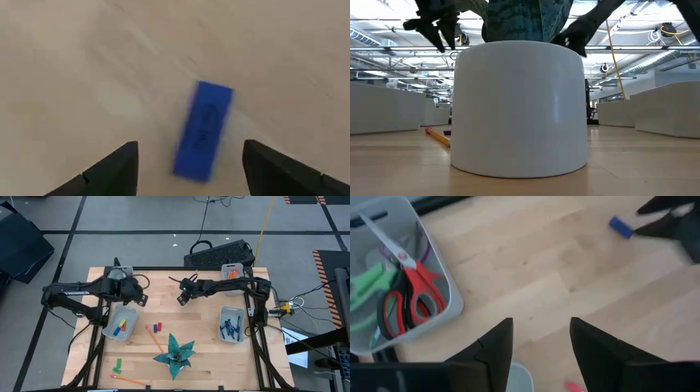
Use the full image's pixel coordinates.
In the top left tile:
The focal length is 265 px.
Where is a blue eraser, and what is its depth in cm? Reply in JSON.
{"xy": [202, 130], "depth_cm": 14.1}
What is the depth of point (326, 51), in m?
0.144
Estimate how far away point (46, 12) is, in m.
0.165
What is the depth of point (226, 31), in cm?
15.2
